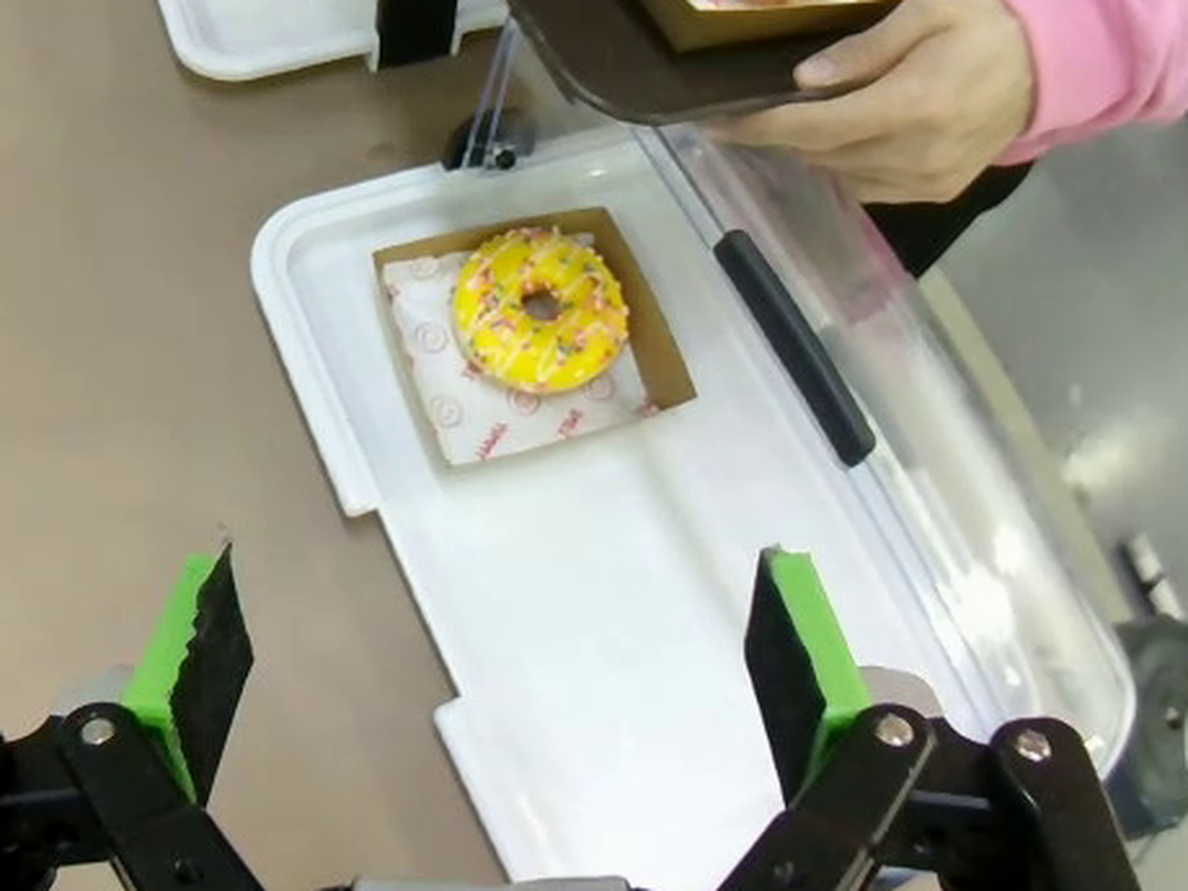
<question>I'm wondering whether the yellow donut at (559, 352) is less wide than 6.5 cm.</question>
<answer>no</answer>
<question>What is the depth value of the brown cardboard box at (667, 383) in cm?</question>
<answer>49.2 cm, roughly.</answer>
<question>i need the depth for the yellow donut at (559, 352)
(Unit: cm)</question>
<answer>The yellow donut at (559, 352) sits about 48.4 cm away.</answer>
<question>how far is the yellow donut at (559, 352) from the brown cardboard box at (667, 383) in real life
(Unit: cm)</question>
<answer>6.3 cm or so.</answer>
